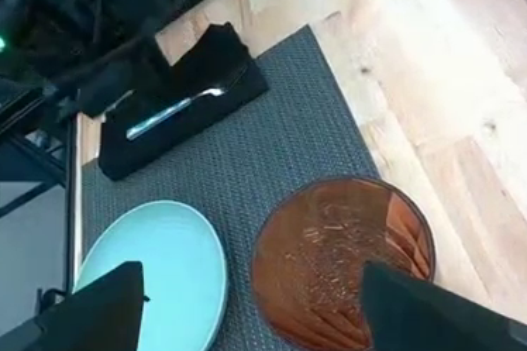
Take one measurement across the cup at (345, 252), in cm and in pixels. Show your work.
Physical size ≈ 8.8 cm
Endpoints: (274, 332), (400, 192)
Size in the image = sqrt((400 - 274)^2 + (332 - 192)^2) = 188 px
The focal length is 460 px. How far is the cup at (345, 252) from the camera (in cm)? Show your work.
Distance = focal length * physical size / size in the image = 460 * 8.8 / 188 = 21.5 cm
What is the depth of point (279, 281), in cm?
22.5
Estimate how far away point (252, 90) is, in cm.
51.5
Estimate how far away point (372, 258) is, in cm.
20.5
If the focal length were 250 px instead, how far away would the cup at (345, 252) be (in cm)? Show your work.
Distance = focal length * physical size / size in the image = 250 * 8.8 / 188 = 11.7 cm
